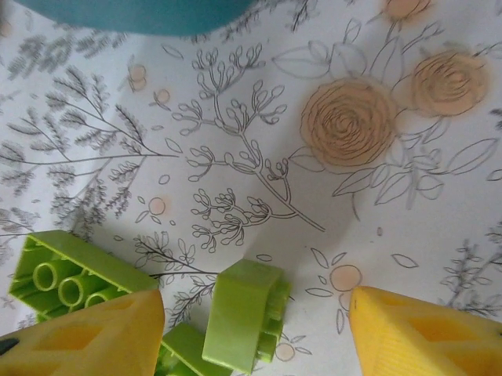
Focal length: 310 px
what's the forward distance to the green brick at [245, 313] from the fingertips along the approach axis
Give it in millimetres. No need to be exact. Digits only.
8
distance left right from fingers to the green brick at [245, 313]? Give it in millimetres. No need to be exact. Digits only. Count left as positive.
4
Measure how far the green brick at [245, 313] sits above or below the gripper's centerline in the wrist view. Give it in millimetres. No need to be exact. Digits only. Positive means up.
-13
